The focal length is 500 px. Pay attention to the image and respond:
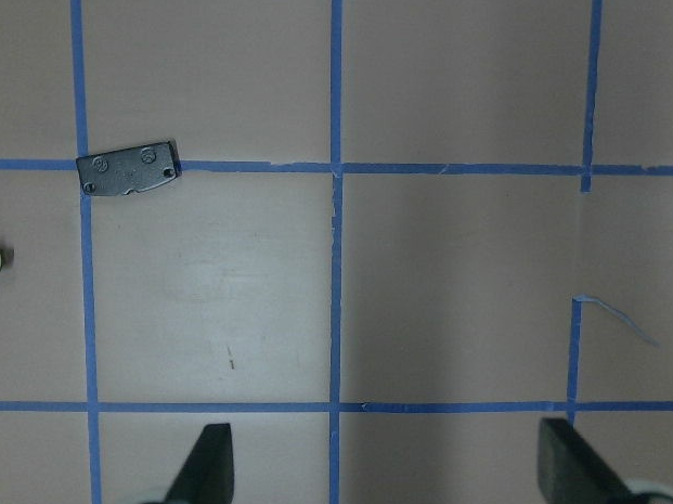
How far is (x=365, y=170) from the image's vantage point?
1.578 ft

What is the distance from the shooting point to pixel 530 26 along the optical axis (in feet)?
1.533

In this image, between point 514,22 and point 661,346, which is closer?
point 514,22

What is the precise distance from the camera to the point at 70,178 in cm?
47.9

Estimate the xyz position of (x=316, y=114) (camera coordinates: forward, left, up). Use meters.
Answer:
(0.475, 0.018, 0.130)

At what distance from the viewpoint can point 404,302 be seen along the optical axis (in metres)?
0.496

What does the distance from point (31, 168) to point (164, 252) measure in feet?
0.476

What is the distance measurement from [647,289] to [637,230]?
0.061 metres

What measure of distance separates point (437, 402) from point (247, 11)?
419mm

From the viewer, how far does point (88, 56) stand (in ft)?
1.531

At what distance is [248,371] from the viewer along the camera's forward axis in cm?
50.2

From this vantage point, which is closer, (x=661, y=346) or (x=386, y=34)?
(x=386, y=34)

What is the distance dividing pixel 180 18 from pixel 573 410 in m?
0.541

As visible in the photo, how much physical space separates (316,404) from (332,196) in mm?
208

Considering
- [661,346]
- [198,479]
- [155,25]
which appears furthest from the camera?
[661,346]

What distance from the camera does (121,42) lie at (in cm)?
46.5

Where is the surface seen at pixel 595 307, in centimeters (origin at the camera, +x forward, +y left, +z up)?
(49.8, -25.8, -5.5)

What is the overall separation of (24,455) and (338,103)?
1.543 feet

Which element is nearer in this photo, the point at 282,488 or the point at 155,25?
the point at 155,25

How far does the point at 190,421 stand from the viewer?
19.94 inches

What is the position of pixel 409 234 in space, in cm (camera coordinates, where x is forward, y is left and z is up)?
(48.8, -7.1, 1.7)

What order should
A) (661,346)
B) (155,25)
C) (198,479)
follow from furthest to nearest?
(661,346) → (155,25) → (198,479)

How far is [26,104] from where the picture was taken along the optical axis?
0.471m
